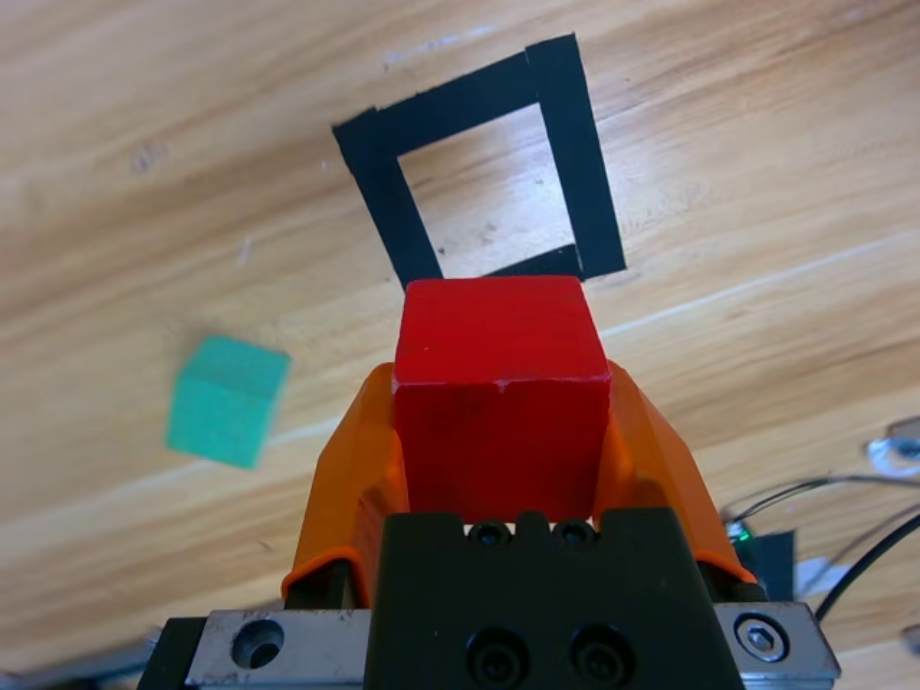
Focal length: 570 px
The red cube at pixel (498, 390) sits 0.106 metres from the camera.
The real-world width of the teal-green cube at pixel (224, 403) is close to 0.042 metres.
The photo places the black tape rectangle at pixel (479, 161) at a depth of 0.238 metres.
